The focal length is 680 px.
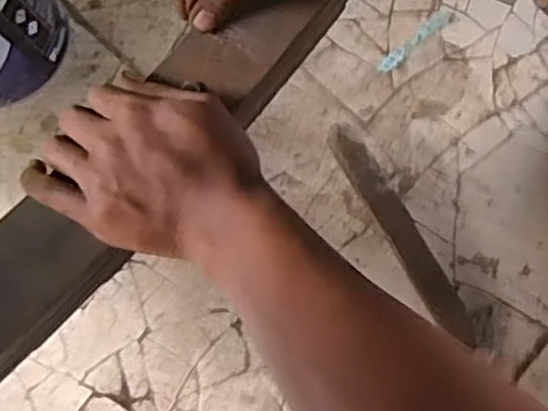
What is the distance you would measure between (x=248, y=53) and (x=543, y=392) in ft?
1.321

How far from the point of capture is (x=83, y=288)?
0.428 metres

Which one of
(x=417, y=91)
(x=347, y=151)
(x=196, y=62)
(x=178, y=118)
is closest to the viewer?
(x=178, y=118)

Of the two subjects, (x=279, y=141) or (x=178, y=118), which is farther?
(x=279, y=141)

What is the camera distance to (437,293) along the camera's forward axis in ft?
1.966

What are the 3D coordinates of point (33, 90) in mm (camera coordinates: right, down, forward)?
(-243, -119, 726)

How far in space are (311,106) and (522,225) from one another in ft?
0.801

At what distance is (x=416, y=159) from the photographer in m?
0.669

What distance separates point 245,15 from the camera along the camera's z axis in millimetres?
456

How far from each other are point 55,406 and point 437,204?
0.403 metres

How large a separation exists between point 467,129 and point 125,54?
1.202 feet

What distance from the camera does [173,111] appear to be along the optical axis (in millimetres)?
405

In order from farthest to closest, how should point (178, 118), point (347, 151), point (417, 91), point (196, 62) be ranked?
1. point (417, 91)
2. point (347, 151)
3. point (196, 62)
4. point (178, 118)

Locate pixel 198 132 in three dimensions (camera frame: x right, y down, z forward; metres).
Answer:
(-0.043, -0.043, 0.401)

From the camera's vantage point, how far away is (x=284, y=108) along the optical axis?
70.4 cm

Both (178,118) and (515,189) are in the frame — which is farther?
(515,189)

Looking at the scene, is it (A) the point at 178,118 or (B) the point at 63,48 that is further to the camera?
(B) the point at 63,48

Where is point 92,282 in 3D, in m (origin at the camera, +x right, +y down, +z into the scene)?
(-0.108, 0.046, 0.431)

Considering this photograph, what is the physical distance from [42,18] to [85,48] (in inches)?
2.41

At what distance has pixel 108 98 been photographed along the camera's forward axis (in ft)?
1.413

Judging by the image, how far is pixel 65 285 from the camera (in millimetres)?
422

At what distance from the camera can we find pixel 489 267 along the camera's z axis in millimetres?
633

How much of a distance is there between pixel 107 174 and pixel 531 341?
0.416 m
